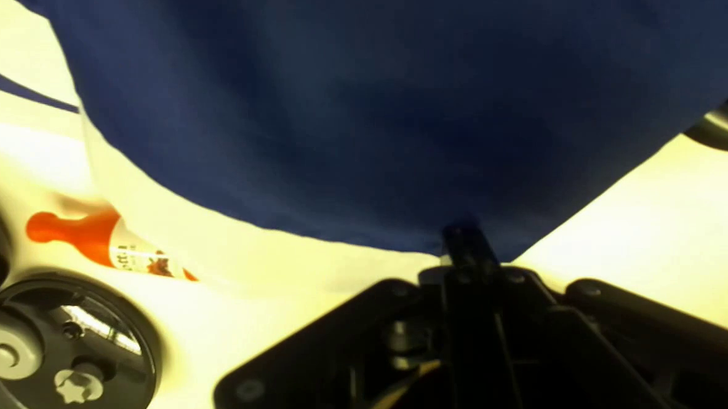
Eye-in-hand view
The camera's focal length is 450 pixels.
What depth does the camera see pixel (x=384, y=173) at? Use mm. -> 159
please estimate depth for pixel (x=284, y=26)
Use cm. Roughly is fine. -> 14
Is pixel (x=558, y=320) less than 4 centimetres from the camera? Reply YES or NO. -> NO
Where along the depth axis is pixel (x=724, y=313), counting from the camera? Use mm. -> 219
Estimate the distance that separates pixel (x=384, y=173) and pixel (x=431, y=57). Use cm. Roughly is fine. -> 4
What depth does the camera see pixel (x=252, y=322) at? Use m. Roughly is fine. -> 0.29
